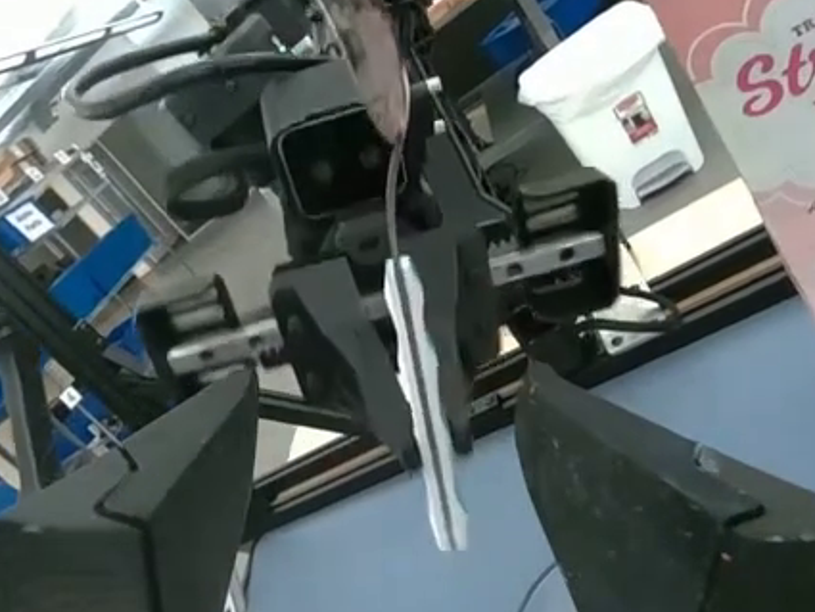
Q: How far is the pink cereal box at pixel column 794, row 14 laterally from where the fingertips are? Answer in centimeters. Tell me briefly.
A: It's 17.4 cm right.
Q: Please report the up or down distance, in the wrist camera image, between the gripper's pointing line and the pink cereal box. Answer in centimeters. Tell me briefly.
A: Target offset 7.0 cm up.
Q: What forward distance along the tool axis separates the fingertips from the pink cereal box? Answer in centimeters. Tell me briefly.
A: Roughly 16.6 cm ahead of the tips.
